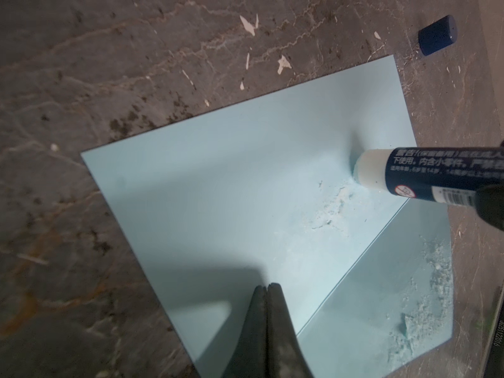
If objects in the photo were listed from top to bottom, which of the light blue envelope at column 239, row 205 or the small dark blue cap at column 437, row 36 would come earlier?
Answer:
the small dark blue cap
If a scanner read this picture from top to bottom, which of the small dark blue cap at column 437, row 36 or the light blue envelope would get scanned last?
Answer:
the light blue envelope
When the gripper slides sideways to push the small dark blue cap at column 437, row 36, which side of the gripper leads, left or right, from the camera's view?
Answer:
right
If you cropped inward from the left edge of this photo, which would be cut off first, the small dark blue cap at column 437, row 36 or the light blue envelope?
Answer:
the light blue envelope
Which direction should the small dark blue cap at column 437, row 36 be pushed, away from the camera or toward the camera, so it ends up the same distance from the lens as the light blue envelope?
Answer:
toward the camera
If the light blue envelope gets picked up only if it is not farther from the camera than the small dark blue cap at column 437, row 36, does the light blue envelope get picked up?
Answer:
yes
